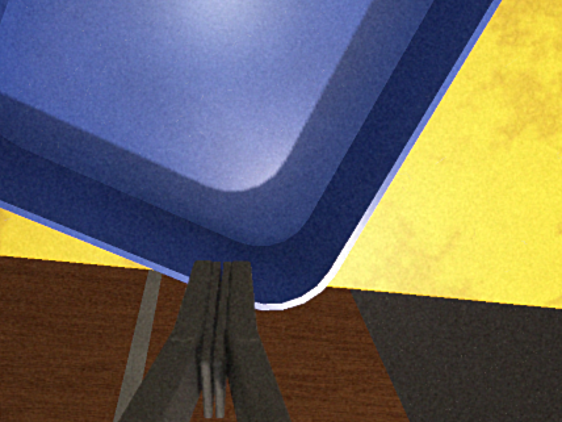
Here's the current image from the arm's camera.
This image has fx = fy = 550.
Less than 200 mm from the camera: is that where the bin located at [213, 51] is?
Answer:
no
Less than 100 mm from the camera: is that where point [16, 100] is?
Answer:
no
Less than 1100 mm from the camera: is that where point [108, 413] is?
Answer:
yes
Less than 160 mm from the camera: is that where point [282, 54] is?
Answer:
no
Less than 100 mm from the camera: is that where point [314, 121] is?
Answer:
no
